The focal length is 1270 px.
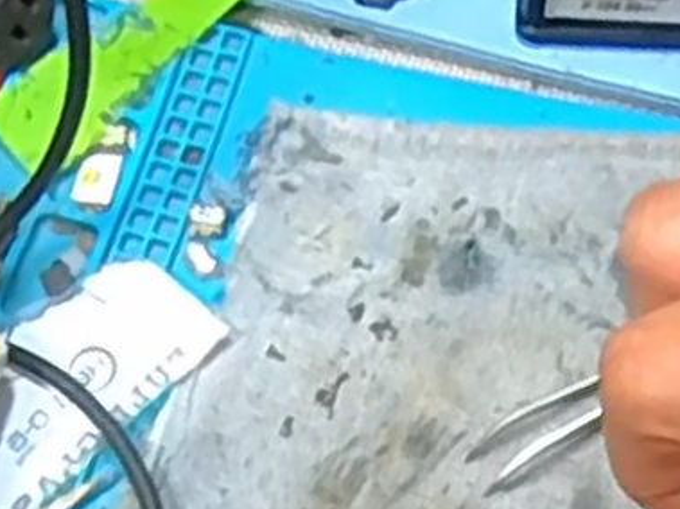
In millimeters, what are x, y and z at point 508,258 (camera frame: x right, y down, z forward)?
(36, 1, 270)

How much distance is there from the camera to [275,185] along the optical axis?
0.921 feet

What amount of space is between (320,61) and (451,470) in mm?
102

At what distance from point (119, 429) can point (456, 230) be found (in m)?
0.082

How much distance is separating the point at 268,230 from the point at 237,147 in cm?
2.1

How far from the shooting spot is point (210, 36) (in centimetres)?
29.8

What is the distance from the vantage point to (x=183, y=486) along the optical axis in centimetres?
25.5

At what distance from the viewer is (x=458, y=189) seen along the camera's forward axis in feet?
0.909

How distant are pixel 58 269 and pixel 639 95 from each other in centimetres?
13.5

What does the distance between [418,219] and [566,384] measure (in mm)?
48

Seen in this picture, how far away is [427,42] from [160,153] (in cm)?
6.7

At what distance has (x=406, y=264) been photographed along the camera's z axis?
273 millimetres

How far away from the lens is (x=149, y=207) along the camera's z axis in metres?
0.284

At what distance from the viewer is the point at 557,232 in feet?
0.887

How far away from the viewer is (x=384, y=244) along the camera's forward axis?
10.84 inches

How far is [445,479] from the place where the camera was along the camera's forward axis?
0.252 m

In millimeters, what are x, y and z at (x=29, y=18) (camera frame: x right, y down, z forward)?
(-71, -54, 294)

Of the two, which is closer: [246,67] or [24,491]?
[24,491]

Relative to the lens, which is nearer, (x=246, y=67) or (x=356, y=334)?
(x=356, y=334)

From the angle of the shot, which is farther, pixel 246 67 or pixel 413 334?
pixel 246 67

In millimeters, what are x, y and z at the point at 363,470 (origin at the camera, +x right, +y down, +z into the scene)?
(5, 43, 254)
